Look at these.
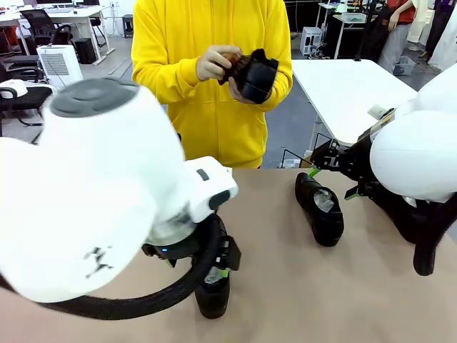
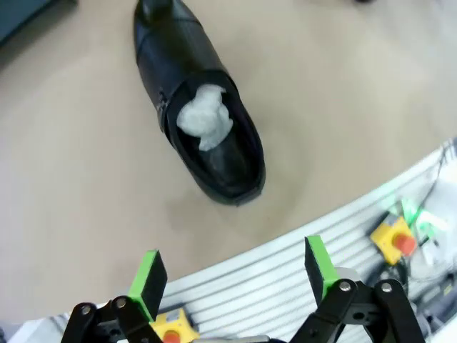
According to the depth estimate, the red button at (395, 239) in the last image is 0.434 m from the camera.
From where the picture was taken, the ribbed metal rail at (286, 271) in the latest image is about 0.489 m away.
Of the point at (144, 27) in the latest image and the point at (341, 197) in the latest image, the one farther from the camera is the point at (341, 197) in the latest image.
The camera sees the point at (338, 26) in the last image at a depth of 0.305 m.
